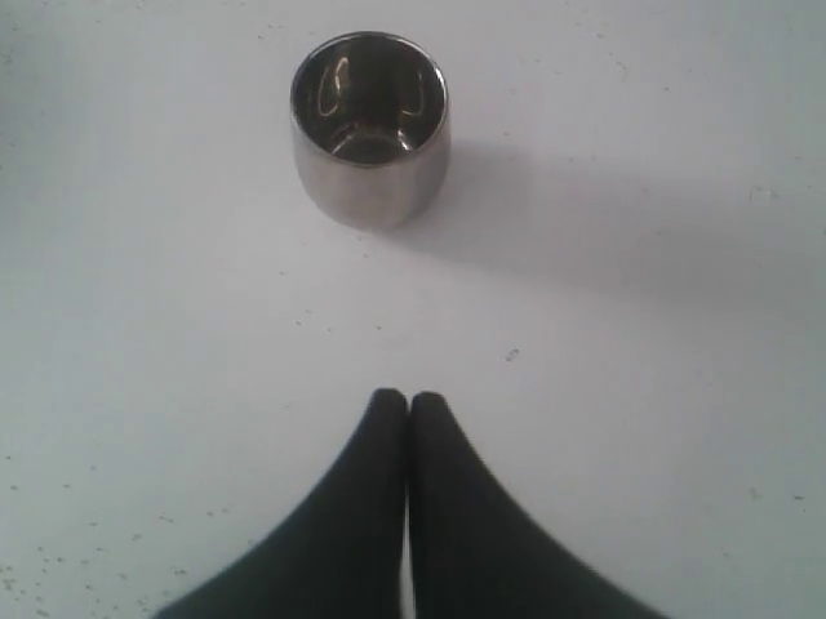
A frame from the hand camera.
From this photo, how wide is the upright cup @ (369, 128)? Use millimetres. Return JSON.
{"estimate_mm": 69}
